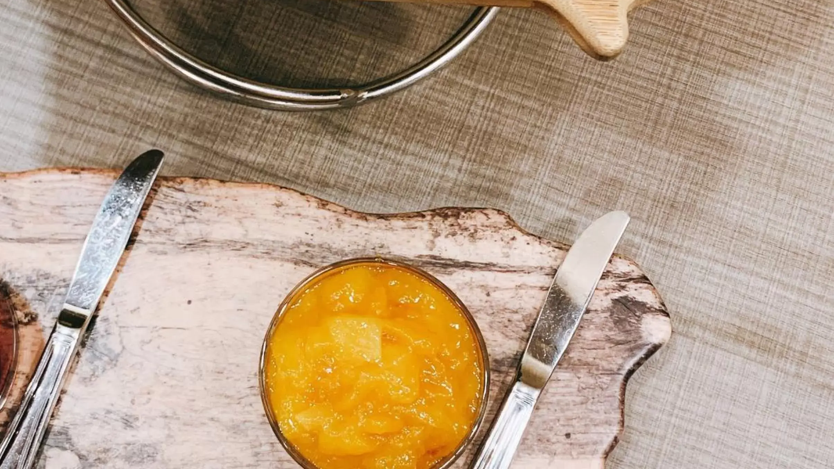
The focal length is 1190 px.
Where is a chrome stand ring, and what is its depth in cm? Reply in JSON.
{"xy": [276, 92], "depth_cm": 61.7}
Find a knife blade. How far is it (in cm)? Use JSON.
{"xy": [109, 236], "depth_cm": 56.8}
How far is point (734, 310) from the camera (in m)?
0.603
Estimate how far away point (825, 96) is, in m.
0.632
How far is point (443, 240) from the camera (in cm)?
57.9
